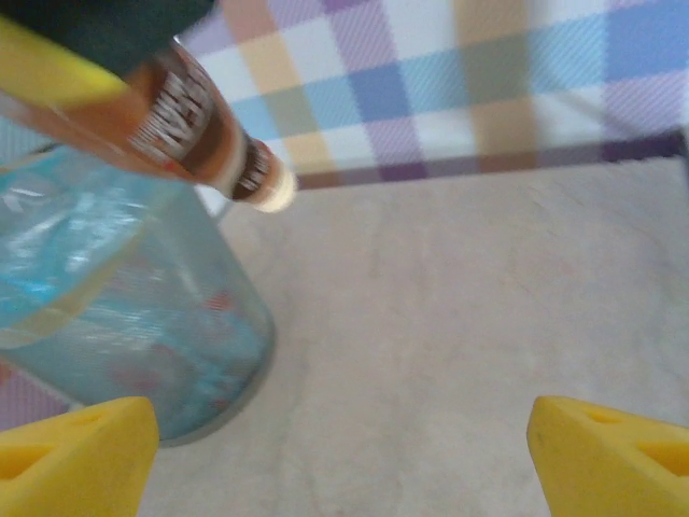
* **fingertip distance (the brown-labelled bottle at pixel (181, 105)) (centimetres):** 13.8
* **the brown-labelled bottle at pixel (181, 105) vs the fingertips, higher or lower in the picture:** higher
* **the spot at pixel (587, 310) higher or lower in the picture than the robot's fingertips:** higher
